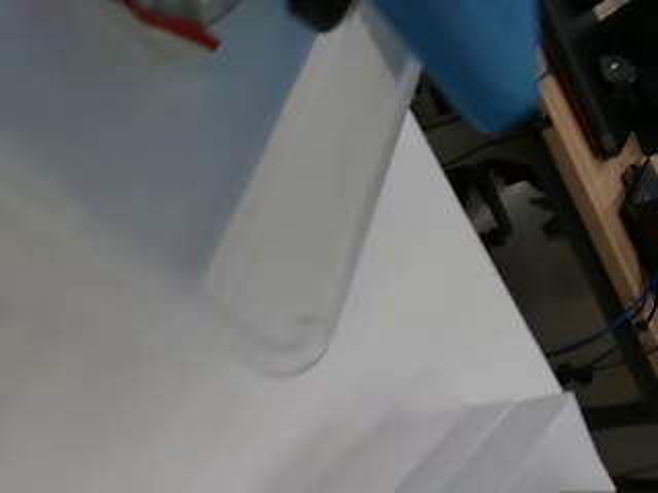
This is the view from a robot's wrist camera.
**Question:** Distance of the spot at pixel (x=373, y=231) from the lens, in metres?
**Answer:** 0.565 m.

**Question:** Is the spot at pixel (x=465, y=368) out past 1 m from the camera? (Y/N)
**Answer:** N.

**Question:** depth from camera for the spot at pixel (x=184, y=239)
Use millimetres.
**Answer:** 424 mm.

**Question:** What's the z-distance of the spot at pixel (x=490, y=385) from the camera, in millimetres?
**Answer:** 620 mm.

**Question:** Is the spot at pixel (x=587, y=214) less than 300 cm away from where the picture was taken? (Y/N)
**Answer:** Y.

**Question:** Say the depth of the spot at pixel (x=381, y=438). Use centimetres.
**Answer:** 50.8 cm.

